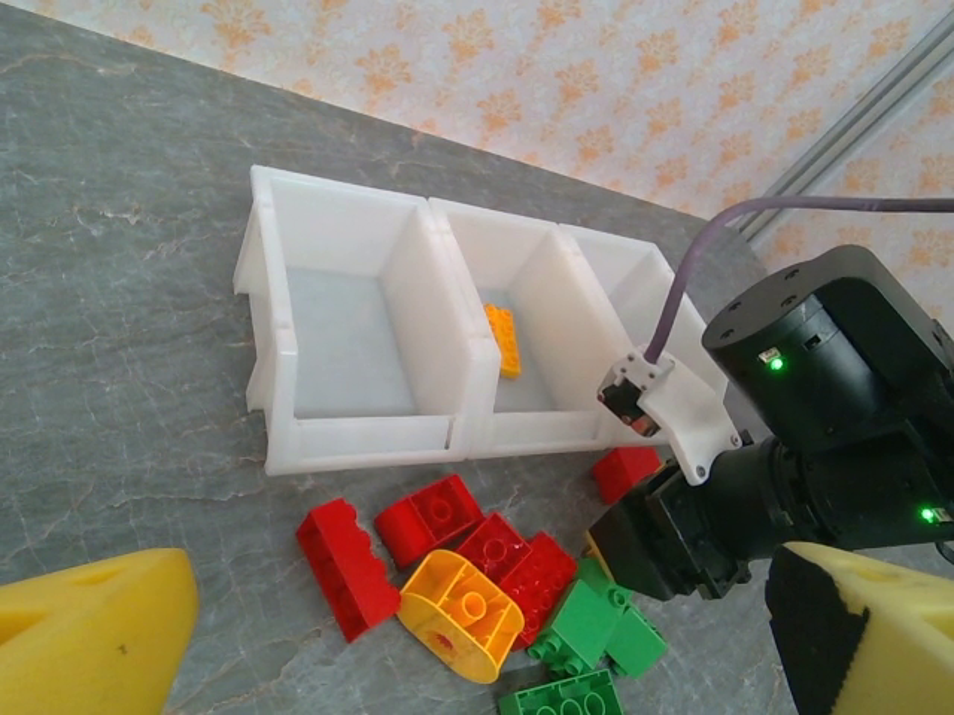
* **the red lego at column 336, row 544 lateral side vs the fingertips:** left
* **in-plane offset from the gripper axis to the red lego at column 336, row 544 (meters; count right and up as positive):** (-0.069, -0.136)
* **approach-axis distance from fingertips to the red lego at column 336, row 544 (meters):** 0.150
